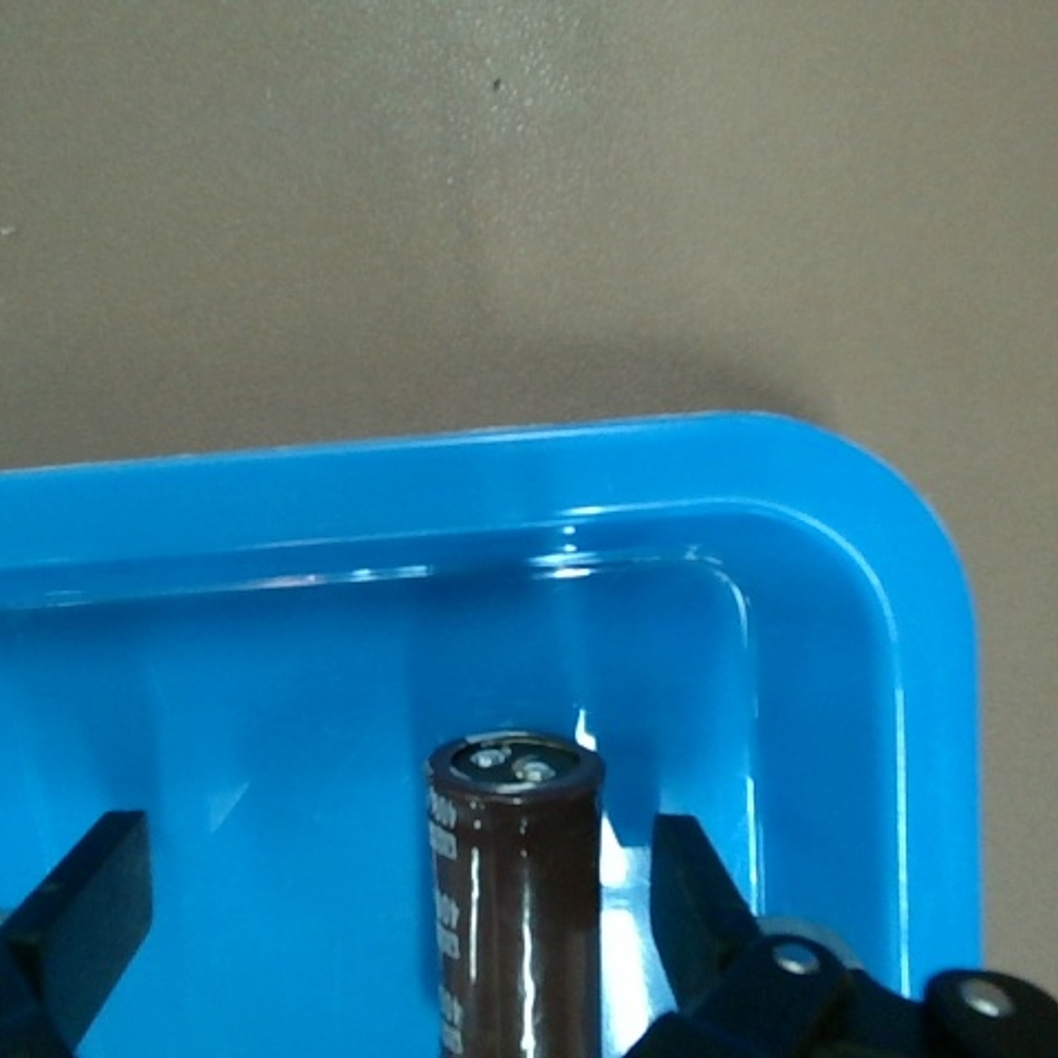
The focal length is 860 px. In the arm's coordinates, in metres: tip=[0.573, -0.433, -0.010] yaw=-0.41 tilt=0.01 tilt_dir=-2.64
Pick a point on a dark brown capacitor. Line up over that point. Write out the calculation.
Dark brown capacitor: pixel (514, 794)
Spot straight below the gripper: (400, 861)
Error right in the image ≈ 0.020 m
Error up in the image ≈ 0.026 m
Image right, in the arm's axes = (cos(yaw), sin(yaw)) = (cos(-0.41), sin(-0.41)) = (0.917, -0.399)
Image up, in the arm's axes = (-sin(yaw), cos(yaw)) = (0.399, 0.917)
Move = error right * image right + error up * image up = 0.020 * (0.917, -0.399) + 0.026 * (0.399, 0.917) = (0.029, 0.016) m
New position = tip + move = (0.573, -0.433) + (0.029, 0.016) = (0.602, -0.417) m
Length of the move = sqrt(0.029^2 + 0.016^2) = 0.033 m
Lined up before the move (within 0.02 m)? 0.033 >= 0.02, so no
